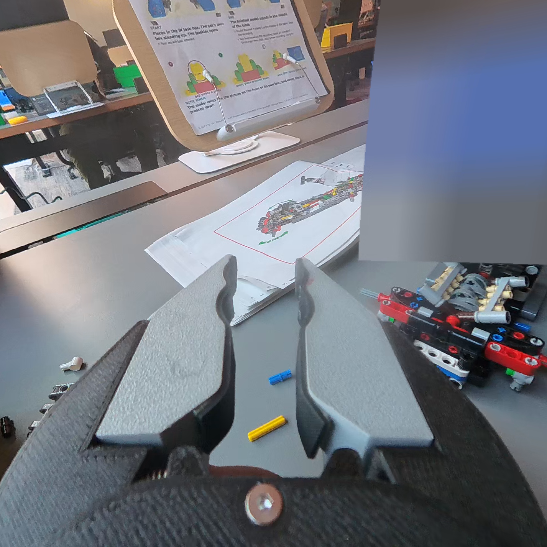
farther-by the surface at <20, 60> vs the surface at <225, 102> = 0.737 meters
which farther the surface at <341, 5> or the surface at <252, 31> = the surface at <341, 5>
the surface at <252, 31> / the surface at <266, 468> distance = 0.619 meters
